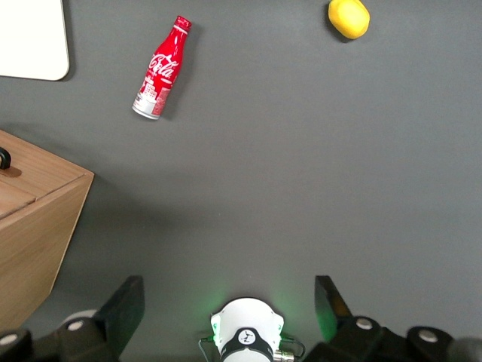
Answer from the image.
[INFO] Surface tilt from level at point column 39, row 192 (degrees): 88
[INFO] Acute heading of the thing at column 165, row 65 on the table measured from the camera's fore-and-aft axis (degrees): 27
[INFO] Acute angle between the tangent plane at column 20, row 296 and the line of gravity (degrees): 0
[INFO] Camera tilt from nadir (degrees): 19
